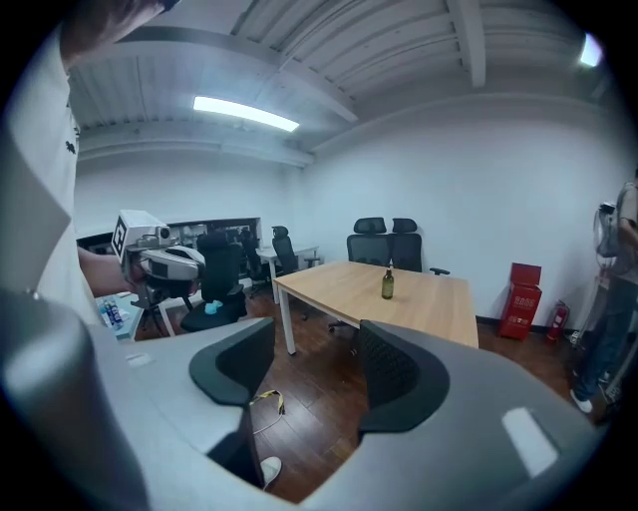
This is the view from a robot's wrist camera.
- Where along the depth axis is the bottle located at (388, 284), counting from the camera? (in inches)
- It's about 25.2 inches away.
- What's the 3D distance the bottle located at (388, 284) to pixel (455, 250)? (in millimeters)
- Around 1100 millimeters, point to point.
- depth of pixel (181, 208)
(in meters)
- Looks like 1.609 meters.
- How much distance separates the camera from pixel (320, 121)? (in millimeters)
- Roughly 1703 millimeters.
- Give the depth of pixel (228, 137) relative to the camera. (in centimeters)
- Close to 139.5 centimeters.
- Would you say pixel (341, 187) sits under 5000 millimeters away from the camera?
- yep
